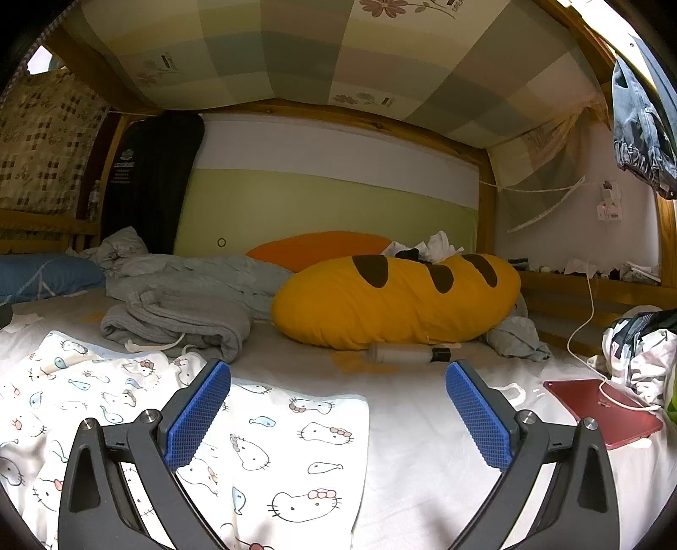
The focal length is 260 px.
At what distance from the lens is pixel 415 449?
218mm

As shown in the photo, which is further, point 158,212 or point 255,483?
point 158,212

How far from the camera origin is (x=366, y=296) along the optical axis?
20.43 inches

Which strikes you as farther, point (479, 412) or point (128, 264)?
point (128, 264)

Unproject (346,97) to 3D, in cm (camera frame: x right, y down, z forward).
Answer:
(3.1, -74.4, 83.1)

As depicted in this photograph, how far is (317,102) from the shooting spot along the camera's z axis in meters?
0.923

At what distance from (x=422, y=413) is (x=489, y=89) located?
0.920 metres

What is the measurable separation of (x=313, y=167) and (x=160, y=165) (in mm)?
708

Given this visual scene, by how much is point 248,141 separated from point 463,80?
35.75 inches

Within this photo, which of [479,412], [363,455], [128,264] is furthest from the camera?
[128,264]

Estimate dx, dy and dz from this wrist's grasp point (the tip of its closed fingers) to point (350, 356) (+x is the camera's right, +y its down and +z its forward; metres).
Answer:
(0.021, 0.102, 0.362)

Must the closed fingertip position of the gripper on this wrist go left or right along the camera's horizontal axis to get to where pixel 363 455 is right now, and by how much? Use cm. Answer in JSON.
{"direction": "right", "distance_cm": 2.1}

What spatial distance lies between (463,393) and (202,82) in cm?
111.8

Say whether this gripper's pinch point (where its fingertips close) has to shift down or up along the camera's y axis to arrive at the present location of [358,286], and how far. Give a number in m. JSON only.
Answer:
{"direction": "up", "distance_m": 0.034}

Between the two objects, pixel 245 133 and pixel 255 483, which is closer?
pixel 255 483

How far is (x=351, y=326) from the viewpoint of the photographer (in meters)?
0.503

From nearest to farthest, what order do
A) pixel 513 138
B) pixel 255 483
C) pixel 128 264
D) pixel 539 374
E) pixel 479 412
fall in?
1. pixel 479 412
2. pixel 255 483
3. pixel 539 374
4. pixel 128 264
5. pixel 513 138

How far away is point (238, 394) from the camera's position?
26.7 centimetres

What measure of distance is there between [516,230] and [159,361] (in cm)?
126.9

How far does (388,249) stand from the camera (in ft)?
2.467

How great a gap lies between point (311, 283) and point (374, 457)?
373 mm

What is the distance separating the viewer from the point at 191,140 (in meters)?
0.879

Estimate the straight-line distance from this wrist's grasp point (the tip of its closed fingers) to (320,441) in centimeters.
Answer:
14.5

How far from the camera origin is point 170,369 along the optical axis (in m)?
0.249

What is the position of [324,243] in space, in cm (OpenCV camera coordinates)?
(-5.2, -15.9, 96.9)

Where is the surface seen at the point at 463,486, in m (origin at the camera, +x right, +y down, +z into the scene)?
(0.108, 0.174, 0.154)

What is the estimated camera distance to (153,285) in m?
0.630
